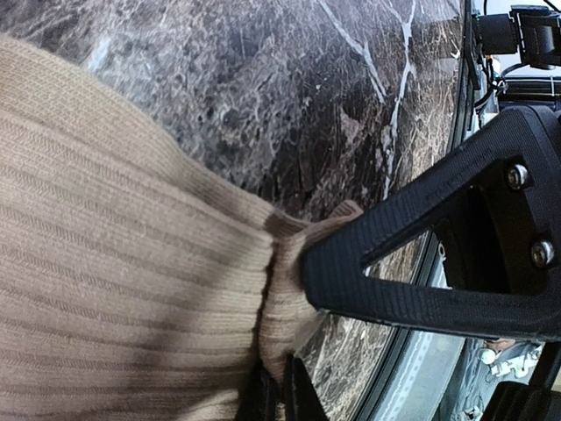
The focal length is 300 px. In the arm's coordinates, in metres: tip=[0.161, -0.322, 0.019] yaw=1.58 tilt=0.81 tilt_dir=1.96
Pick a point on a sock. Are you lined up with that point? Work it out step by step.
Sock: at (123, 264)
Spot straight below the gripper: (266, 362)
Gap right in the image ≈ -0.043 m
Gap up in the image ≈ 0.047 m
Image right, in the arm's axes = (cos(yaw), sin(yaw)) = (cos(1.58), sin(1.58)) = (-0.009, 1.000)
Image up, in the arm's axes = (-sin(yaw), cos(yaw)) = (-1.000, -0.009)
Move = gap right · image right + gap up · image up = -0.043 · (-0.009, 1.000) + 0.047 · (-1.000, -0.009) = (-0.047, -0.043) m
New position = tip + move = (0.161, -0.322) + (-0.047, -0.043) = (0.114, -0.365) m
Length of the move = √((-0.047)² + (-0.043)²) = 0.064 m
Lined up (within 0.02 m)? 0.064 ≥ 0.02, so no
